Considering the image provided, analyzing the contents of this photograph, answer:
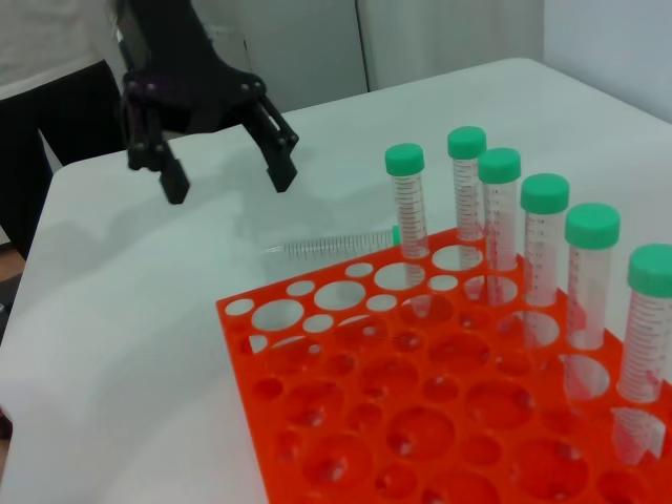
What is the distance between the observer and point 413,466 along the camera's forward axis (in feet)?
0.853

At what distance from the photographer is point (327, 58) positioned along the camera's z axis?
188.4 cm

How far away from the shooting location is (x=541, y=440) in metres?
0.268

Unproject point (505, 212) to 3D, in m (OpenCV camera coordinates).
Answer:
(0.085, -0.022, 0.333)

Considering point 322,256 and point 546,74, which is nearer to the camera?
point 322,256

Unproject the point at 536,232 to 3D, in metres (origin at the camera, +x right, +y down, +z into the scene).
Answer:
(0.091, -0.010, 0.302)

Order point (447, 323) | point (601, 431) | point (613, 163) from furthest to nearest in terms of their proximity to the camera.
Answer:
point (613, 163) > point (447, 323) > point (601, 431)

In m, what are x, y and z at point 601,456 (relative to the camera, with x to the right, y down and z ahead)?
(0.106, 0.083, 0.264)

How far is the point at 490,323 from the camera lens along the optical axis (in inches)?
12.84

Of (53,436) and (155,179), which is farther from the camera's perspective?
(155,179)

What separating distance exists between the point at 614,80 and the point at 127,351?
1.841ft

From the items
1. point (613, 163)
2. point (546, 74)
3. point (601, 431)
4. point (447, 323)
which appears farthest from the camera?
point (546, 74)

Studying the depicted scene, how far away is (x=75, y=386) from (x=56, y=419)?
0.028 meters

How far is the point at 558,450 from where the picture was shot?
26.9 centimetres

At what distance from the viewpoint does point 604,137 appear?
0.614 metres

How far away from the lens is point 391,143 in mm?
673

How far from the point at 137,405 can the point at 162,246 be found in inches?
7.51

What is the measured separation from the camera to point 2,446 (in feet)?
1.310

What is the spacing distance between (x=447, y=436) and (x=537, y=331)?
7.9 centimetres

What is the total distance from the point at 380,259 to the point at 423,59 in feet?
3.818

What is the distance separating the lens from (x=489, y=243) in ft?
1.142

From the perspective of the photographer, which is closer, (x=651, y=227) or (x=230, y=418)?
(x=230, y=418)

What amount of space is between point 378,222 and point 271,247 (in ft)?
0.306
